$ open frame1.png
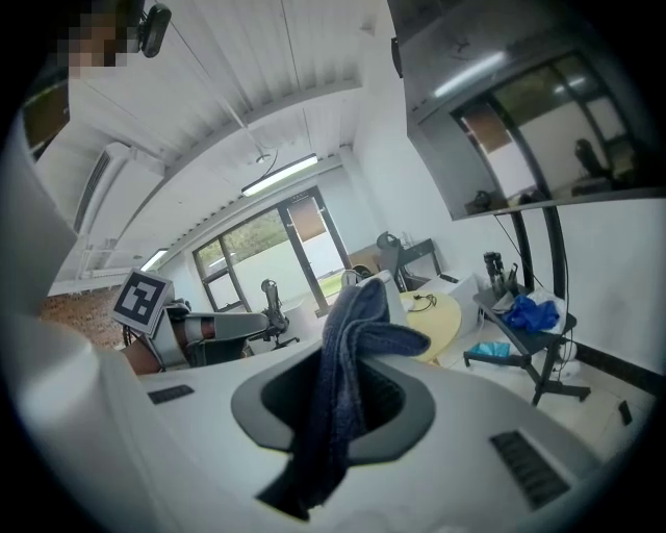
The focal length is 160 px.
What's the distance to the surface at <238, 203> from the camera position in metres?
2.7

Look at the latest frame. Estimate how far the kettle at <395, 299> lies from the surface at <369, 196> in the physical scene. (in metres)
2.4

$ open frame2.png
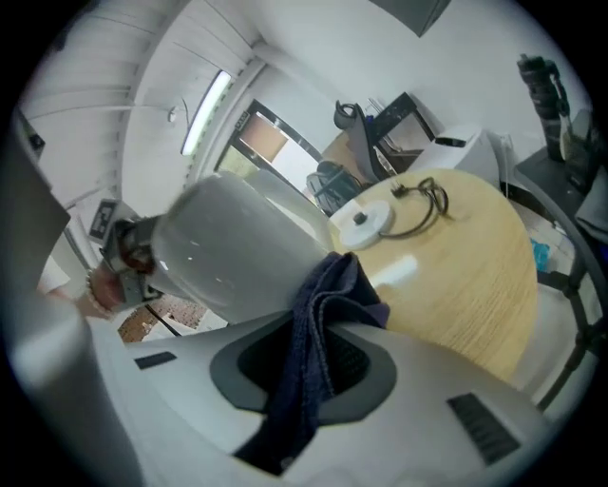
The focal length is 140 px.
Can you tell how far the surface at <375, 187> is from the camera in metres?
0.4

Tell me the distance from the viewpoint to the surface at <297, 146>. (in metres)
2.3

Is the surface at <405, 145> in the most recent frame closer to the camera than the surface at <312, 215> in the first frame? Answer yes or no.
yes

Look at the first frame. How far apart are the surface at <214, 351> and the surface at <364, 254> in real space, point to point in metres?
2.7

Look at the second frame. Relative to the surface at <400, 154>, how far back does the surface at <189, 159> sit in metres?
0.8

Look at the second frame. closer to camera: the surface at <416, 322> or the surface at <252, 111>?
surface at <416, 322>

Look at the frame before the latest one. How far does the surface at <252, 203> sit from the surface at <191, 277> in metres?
2.3

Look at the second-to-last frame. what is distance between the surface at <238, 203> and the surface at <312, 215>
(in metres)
1.5

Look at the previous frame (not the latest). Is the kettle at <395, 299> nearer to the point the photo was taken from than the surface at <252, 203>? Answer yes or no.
yes

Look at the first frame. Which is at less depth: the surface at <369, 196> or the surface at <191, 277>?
surface at <369, 196>

